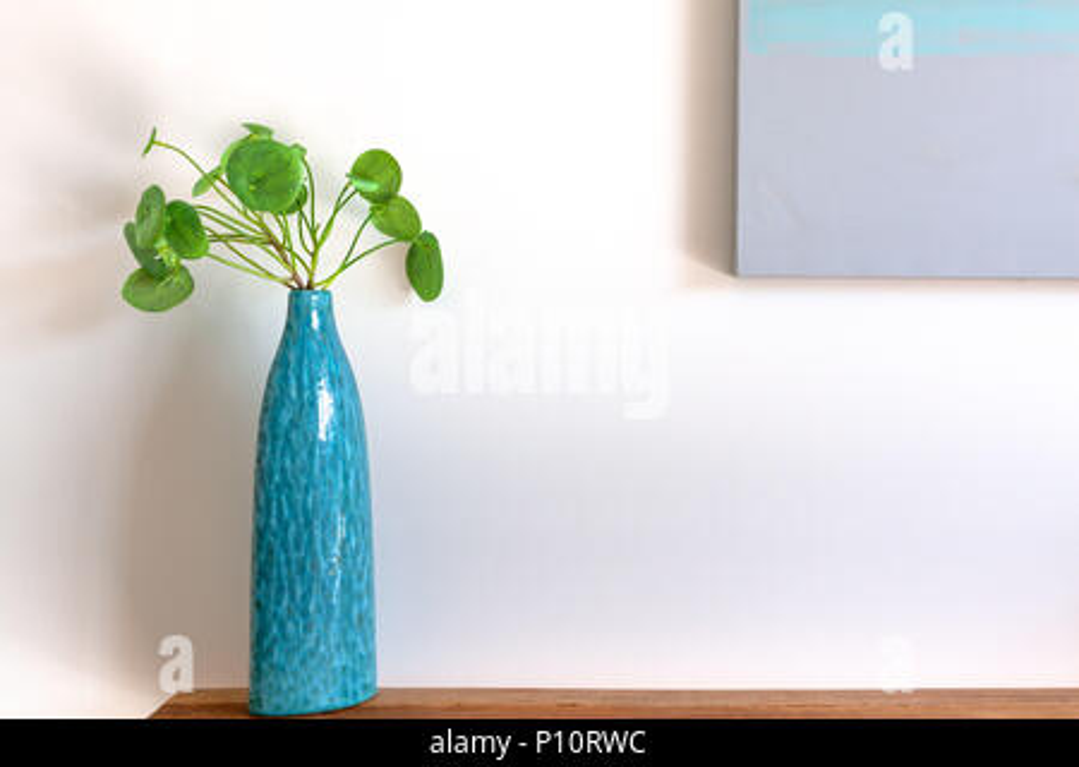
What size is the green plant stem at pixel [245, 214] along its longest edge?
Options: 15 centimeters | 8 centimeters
15 centimeters
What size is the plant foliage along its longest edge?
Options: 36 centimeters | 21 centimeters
21 centimeters
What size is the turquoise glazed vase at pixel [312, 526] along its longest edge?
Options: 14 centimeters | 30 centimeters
30 centimeters
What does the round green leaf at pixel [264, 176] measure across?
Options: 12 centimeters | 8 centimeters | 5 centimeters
5 centimeters
